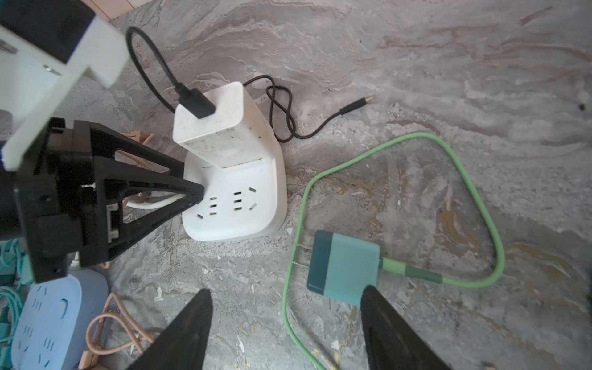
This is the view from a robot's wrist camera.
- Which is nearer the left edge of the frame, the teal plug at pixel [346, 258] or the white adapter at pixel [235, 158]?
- The white adapter
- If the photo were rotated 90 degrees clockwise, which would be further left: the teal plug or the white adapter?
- The teal plug
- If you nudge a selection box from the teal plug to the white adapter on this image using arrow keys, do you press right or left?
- Left
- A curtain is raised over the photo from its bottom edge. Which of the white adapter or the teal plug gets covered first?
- The teal plug
